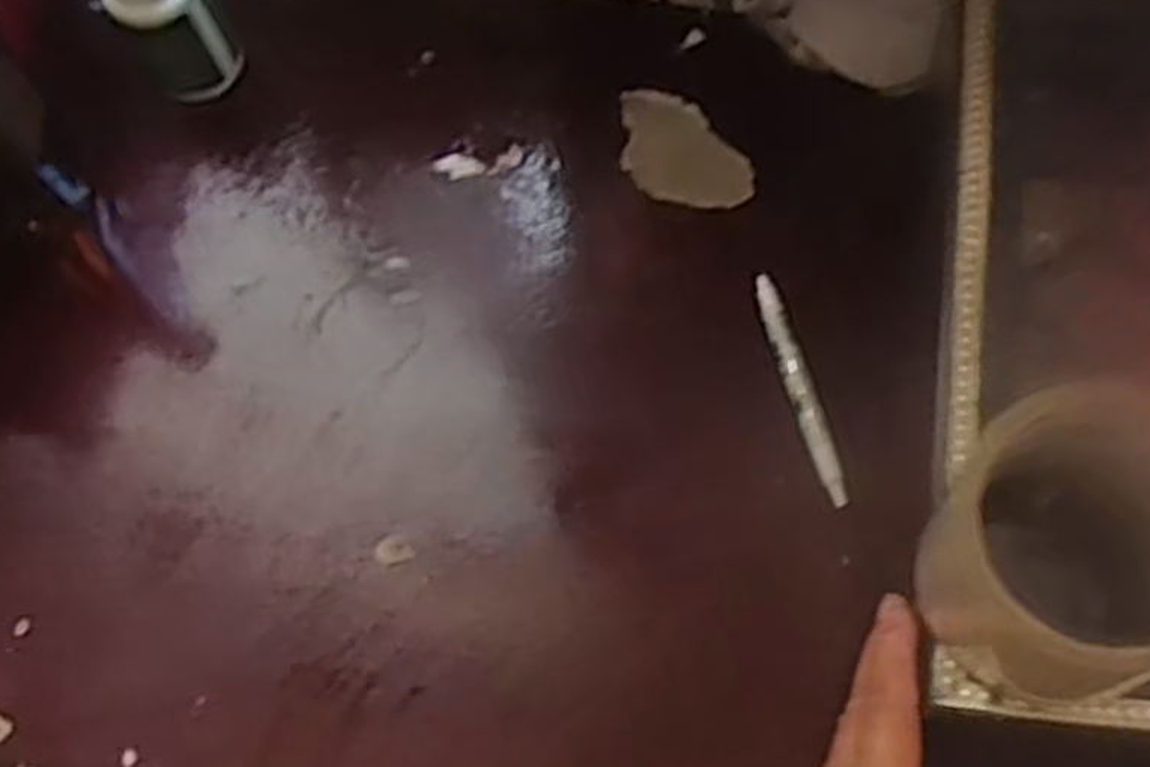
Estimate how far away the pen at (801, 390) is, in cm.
54.2
